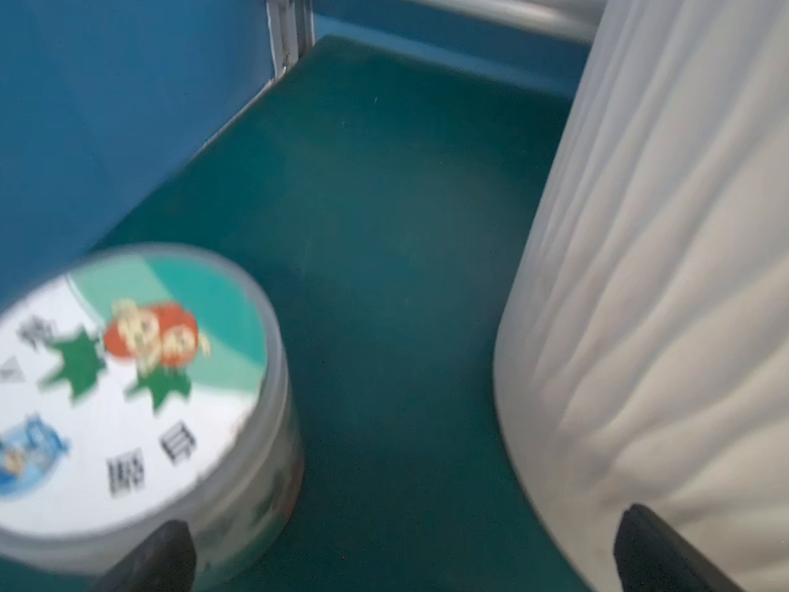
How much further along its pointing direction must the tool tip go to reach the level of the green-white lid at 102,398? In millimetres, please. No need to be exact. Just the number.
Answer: 14
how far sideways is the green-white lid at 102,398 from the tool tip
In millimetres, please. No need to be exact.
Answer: left by 69
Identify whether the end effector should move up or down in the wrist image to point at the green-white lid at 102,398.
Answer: up
